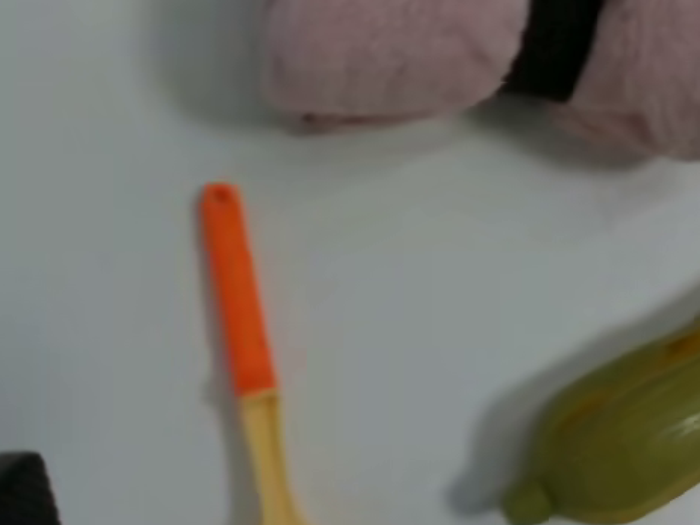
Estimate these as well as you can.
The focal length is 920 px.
closer: pixel [170, 94] or pixel [313, 82] ... Pixel [313, 82].
pixel [56, 124] camera depth ... 319 millimetres.
depth reading for pixel [641, 218] ... 336 millimetres.
